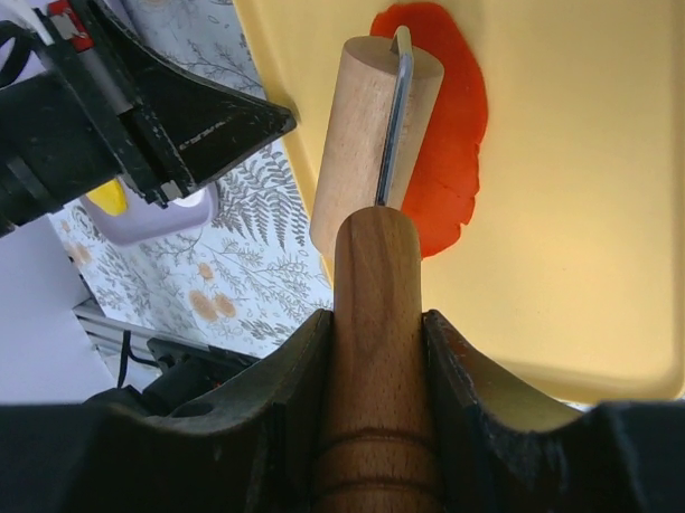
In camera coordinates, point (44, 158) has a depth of 22.9 centimetres.
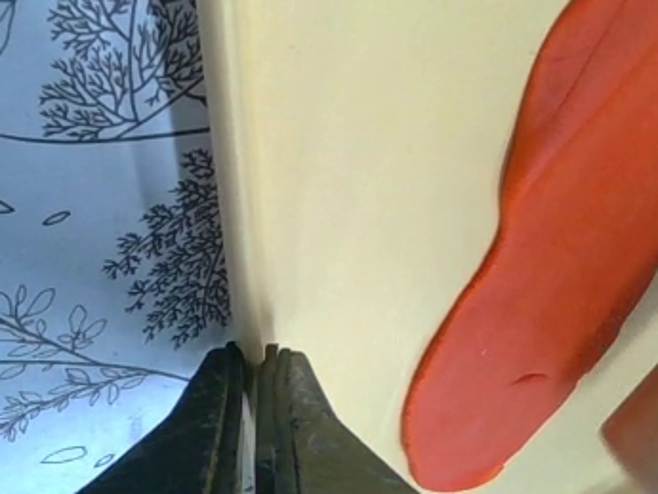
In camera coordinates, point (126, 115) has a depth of 11.1 centimetres.
